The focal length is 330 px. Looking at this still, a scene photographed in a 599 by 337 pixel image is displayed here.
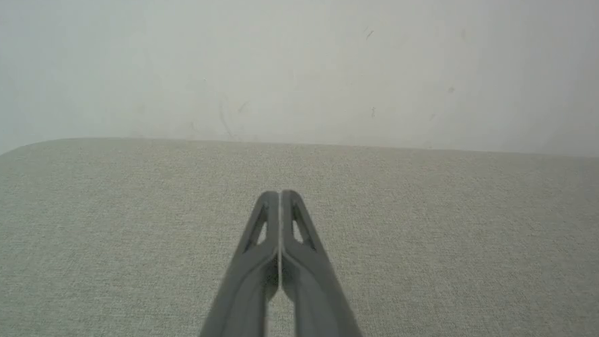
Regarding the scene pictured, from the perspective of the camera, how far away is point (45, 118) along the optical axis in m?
0.59

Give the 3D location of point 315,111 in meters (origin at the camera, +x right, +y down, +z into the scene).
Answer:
(0.028, -0.099, 0.578)

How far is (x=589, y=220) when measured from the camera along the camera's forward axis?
0.986 feet

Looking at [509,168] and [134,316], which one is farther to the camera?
[509,168]

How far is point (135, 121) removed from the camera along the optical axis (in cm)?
58.9

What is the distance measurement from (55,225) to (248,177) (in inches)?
7.02

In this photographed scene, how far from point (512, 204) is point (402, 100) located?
293mm

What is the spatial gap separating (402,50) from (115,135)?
0.53 m

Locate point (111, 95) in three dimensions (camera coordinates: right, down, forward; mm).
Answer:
(-328, -127, 560)

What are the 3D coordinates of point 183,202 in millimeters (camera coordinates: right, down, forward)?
(-110, 32, 313)

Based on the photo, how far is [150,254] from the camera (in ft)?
0.84

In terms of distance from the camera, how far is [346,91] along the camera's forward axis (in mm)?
555

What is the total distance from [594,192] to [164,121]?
24.02 inches

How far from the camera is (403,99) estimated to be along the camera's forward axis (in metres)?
0.56

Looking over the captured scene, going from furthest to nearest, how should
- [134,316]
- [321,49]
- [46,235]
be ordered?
[321,49] → [46,235] → [134,316]

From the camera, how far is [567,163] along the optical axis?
388 mm

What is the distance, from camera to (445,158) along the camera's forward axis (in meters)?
0.39

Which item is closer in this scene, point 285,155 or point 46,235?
point 46,235

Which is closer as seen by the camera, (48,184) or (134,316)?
(134,316)

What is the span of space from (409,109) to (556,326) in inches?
16.38

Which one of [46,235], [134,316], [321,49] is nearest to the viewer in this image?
[134,316]

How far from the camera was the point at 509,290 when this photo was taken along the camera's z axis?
0.24 m

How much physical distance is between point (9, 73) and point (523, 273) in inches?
30.04
